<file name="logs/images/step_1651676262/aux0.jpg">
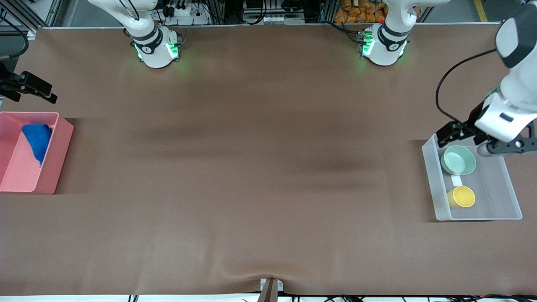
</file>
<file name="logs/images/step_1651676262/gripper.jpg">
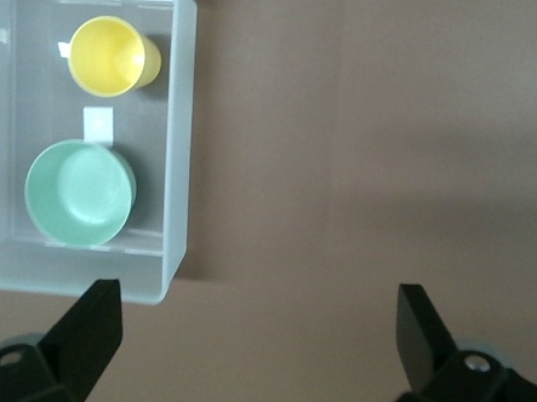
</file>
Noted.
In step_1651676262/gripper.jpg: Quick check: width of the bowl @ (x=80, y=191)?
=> 0.119 m.
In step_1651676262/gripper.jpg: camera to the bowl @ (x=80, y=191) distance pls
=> 0.557 m.
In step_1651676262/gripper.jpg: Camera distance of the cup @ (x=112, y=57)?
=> 0.527 m.
